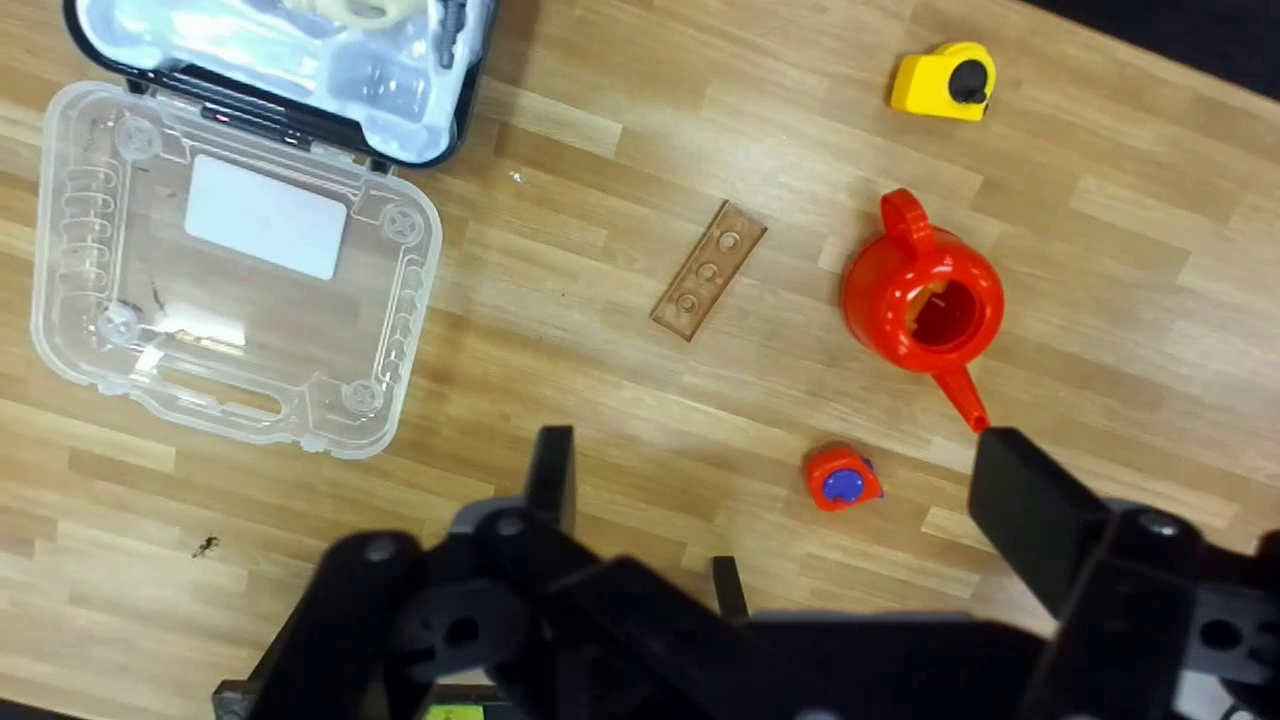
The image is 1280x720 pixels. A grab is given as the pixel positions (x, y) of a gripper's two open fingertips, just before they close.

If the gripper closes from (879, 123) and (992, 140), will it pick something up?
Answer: No

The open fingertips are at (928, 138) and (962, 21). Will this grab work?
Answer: Yes

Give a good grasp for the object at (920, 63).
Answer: [[930, 130], [947, 29]]

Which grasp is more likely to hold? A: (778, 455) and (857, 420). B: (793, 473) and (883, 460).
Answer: B

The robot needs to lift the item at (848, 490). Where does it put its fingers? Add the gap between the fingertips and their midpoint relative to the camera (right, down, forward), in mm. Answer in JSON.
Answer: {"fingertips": [[797, 488], [873, 451]], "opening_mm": 76, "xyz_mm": [175, 96, 661]}

